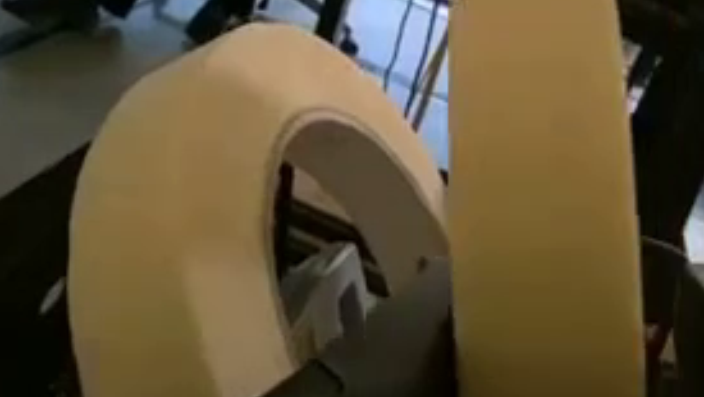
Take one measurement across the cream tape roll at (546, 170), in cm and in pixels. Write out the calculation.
Actual span ≈ 1.9 cm
Opposite edges: (452, 255), (639, 250)
Span in the image = √((639 - 452)² + (255 - 250)²) = 187 px
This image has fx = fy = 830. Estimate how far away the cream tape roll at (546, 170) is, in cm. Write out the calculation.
Distance from the camera = focal length × actual span / span in the image = 830 × 1.9 / 187 = 8.4 cm
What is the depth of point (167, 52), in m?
2.685
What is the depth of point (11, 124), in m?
2.136
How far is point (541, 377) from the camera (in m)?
0.084
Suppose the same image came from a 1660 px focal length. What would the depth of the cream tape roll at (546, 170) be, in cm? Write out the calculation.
Distance from the camera = focal length × actual span / span in the image = 1660 × 1.9 / 187 = 16.9 cm
